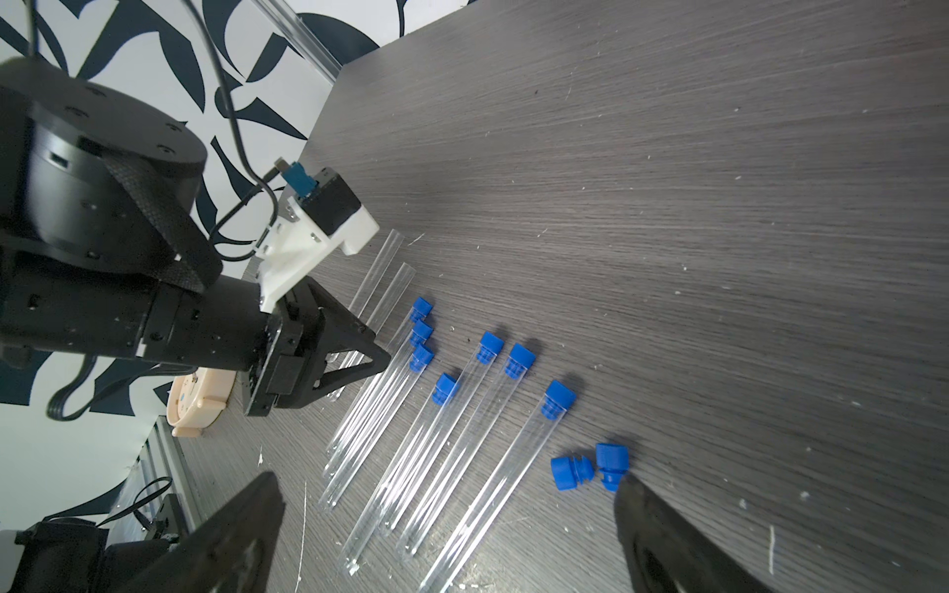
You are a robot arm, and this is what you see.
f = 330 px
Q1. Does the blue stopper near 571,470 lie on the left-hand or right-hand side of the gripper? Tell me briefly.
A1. The blue stopper near 571,470? right.

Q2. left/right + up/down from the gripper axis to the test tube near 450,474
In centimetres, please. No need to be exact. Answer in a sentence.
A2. You'd move 1 cm left and 13 cm down.

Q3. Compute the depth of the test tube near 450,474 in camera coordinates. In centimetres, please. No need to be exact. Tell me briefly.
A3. 24 cm.

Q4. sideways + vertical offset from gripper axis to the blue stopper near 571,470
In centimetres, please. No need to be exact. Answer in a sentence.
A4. Move 6 cm right and 7 cm down.

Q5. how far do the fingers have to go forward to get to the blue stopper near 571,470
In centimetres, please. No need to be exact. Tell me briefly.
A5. About 6 cm, forward only.

